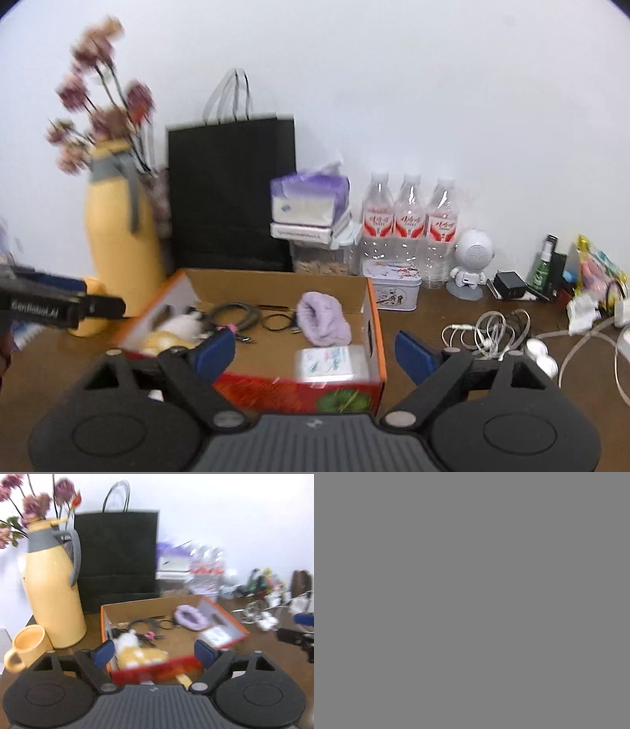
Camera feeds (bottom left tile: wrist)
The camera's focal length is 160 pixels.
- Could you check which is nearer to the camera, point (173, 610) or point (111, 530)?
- point (111, 530)
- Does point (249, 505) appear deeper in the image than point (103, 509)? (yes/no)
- yes
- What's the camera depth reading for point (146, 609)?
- 45.6 cm
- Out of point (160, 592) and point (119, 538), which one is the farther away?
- point (160, 592)
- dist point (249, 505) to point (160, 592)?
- 57.5 cm
